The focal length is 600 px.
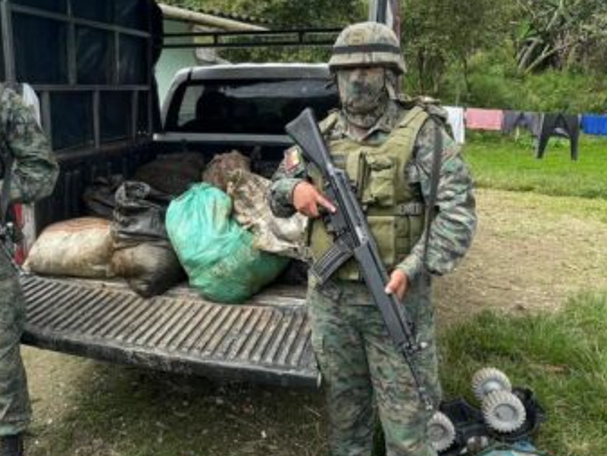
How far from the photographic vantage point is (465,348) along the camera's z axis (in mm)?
3741

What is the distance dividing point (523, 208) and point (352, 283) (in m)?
6.63

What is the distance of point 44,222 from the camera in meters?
3.22

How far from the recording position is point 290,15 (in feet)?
45.8

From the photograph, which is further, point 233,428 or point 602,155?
point 602,155

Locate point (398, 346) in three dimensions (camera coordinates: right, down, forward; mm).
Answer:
(303, 390, 2056)

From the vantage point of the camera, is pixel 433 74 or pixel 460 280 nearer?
pixel 460 280

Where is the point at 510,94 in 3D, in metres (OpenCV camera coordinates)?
(6.09, -4.02, 18.70)

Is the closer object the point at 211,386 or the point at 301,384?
the point at 301,384

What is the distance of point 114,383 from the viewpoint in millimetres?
3315

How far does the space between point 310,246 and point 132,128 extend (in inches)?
122

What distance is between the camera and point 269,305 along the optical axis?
2.93 meters

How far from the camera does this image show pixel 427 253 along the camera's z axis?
2.09 m

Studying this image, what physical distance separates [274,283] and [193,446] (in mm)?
885

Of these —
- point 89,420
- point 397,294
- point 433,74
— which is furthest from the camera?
point 433,74

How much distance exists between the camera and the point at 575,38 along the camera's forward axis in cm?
2301

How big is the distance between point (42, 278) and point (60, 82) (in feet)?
4.36

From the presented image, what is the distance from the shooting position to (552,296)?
16.1 feet

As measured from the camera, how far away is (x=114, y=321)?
267cm

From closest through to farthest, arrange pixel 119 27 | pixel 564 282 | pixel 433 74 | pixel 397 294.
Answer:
pixel 397 294
pixel 119 27
pixel 564 282
pixel 433 74

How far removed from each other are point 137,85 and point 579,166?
8972mm

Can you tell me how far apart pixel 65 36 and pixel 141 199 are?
52.4 inches

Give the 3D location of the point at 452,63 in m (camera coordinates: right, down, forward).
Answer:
(4.21, -4.74, 17.74)
